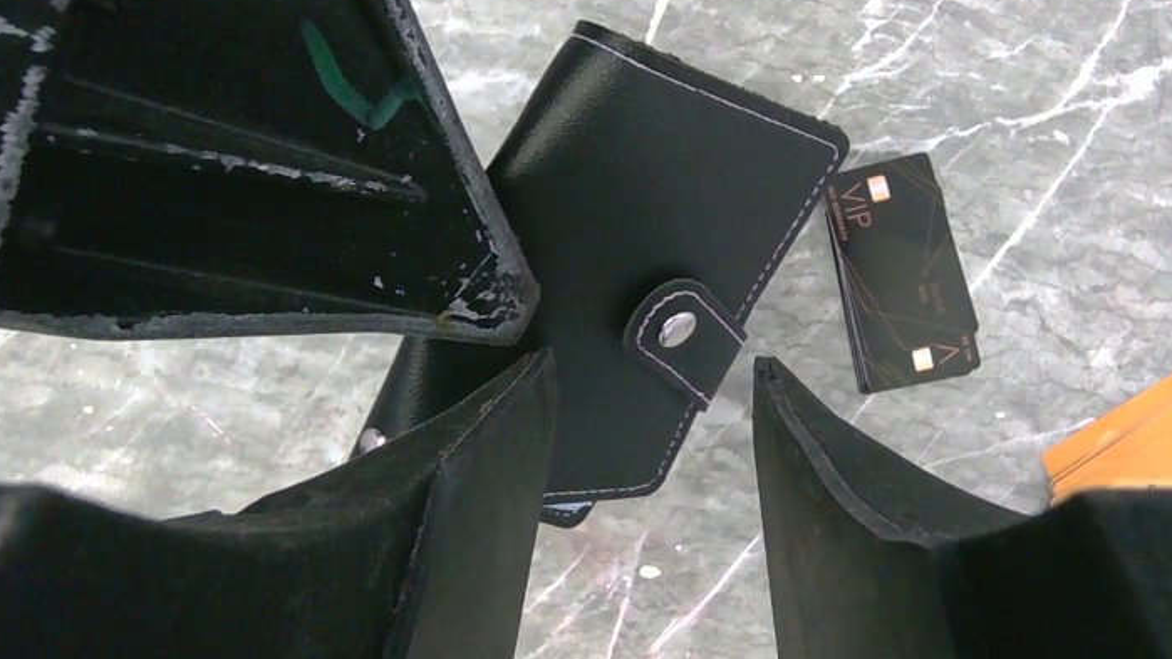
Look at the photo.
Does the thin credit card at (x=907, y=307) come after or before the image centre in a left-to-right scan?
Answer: After
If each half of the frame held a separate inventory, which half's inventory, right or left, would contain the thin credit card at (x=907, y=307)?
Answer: Right
